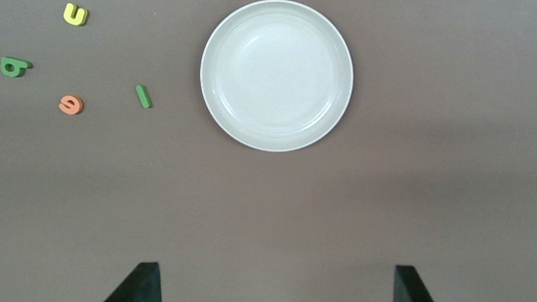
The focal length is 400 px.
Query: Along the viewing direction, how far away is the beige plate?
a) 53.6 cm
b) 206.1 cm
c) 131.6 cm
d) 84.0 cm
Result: a
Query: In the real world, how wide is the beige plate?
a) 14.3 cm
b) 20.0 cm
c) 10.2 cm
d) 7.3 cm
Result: b
